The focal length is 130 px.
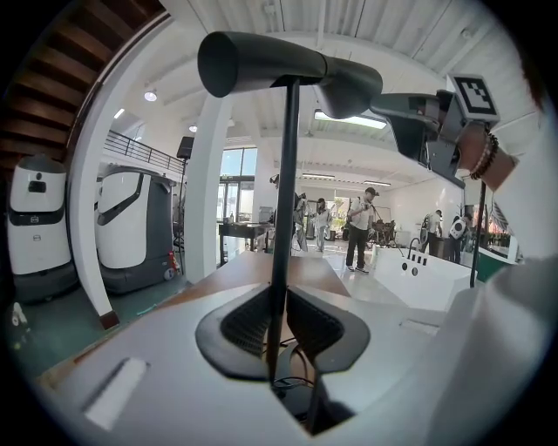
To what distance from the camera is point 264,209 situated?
605.3 centimetres

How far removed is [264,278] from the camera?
0.59 metres

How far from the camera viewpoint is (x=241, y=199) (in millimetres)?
6793

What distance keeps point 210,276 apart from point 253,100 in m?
2.51

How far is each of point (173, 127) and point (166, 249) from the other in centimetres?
679.4

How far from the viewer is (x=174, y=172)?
5.47m

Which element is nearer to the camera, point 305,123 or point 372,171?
point 305,123

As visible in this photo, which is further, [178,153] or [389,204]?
[389,204]

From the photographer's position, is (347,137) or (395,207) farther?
(395,207)

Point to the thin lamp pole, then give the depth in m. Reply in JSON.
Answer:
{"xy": [284, 217], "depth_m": 0.093}

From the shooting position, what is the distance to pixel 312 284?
1.814ft

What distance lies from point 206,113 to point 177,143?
6.34m

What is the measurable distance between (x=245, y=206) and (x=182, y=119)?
530.5 cm

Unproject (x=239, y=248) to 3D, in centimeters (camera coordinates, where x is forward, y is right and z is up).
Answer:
(340.7, -106.0, -74.4)

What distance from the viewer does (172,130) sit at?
4328 millimetres

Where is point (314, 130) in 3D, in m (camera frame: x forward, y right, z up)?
(2.407, 0.747, 1.923)

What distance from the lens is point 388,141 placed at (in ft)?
7.24

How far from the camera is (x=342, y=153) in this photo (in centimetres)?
320.8
